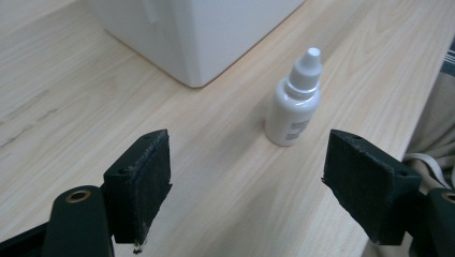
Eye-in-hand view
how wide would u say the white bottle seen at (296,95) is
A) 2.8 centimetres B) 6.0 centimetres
A)
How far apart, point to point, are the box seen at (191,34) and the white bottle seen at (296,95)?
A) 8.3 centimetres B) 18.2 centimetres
A)
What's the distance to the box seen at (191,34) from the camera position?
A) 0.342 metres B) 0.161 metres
B)
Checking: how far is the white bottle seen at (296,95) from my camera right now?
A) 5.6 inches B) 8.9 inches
A)
